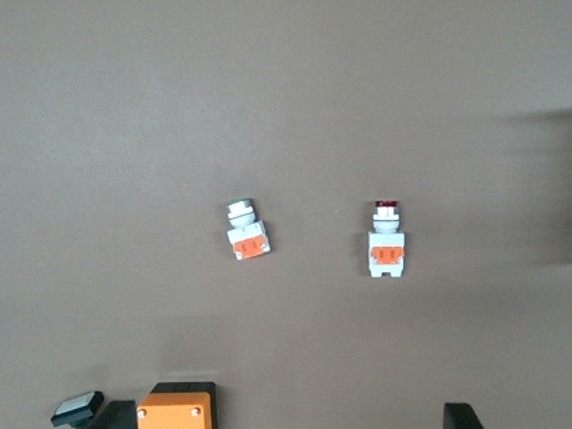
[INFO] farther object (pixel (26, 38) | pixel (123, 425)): Pixel (26, 38)
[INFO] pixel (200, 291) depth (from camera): 60.3 cm
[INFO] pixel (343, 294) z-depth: 59.0 cm
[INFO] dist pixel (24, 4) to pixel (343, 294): 47.0 cm
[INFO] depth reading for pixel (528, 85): 55.4 cm
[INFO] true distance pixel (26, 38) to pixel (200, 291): 33.5 cm
